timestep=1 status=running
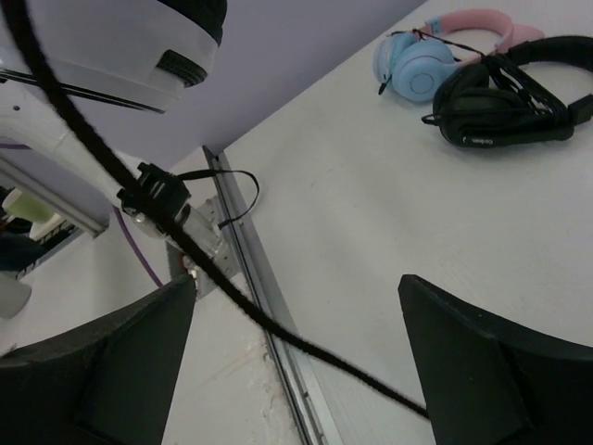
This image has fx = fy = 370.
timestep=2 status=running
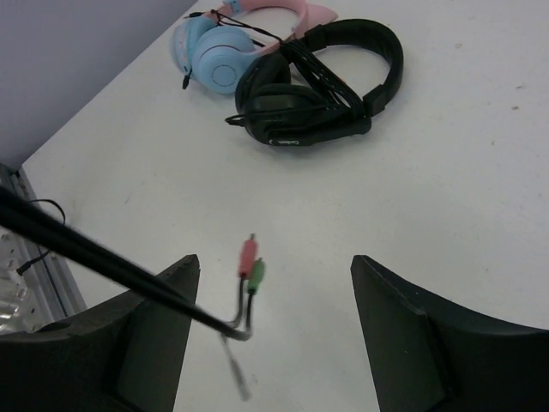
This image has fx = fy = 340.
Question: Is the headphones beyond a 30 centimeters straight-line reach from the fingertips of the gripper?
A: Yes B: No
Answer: B

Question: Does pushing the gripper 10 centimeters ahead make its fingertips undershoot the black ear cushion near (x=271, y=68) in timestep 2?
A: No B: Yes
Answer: B

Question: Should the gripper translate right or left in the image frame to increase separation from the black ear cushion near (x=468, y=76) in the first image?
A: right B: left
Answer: B

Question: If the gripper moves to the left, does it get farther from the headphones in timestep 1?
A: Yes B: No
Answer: A

